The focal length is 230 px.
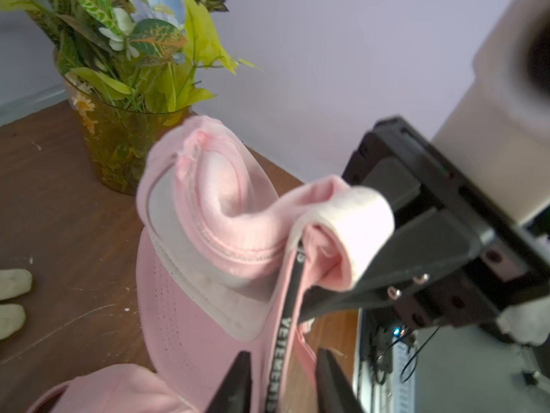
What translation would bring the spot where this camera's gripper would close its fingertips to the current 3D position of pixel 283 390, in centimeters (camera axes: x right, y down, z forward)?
(0.1, -0.6, -2.5)

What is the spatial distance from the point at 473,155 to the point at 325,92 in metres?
0.461

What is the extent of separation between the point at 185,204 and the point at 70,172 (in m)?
0.437

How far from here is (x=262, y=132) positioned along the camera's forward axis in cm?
62.5

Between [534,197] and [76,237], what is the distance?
18.26 inches

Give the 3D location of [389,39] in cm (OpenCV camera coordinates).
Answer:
(20.5, -27.5, 43.0)

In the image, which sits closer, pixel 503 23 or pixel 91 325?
pixel 503 23

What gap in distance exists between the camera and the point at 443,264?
0.087m

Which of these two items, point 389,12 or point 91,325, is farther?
point 389,12

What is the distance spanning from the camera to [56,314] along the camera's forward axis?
280 millimetres

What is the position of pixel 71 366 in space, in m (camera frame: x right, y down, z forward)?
(-0.236, 0.172, 0.259)

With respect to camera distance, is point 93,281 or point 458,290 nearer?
point 458,290

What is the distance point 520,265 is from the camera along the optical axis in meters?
0.093

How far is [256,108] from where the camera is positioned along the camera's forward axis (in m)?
0.594

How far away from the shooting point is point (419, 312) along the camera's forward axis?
0.123 metres

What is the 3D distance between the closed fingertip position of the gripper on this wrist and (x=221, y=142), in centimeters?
8.7

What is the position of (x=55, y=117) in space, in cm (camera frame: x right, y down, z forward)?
(-39.4, -14.7, 43.6)

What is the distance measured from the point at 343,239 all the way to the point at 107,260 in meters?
0.382

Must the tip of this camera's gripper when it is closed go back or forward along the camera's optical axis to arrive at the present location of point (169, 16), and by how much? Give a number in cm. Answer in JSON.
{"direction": "forward", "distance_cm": 16.4}

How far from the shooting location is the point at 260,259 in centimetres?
7.7

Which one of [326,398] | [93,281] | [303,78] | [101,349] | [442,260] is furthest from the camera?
[303,78]

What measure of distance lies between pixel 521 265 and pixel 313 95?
0.504 meters

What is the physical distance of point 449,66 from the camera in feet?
1.383

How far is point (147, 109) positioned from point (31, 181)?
20.9cm

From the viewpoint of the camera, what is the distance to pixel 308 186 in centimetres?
9.6

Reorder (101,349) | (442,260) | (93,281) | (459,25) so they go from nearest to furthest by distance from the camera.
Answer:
(442,260) → (101,349) → (93,281) → (459,25)

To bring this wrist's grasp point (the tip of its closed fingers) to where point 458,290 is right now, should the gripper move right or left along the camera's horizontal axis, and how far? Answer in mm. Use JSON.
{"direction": "right", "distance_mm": 89}
